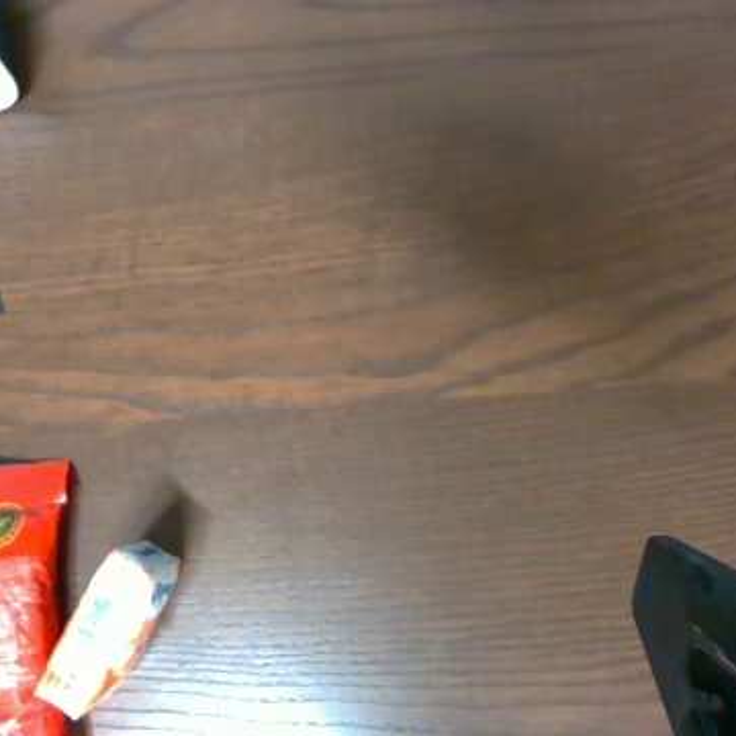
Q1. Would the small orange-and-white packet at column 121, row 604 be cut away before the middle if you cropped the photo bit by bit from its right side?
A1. no

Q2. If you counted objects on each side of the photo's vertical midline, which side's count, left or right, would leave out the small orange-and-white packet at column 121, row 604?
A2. right

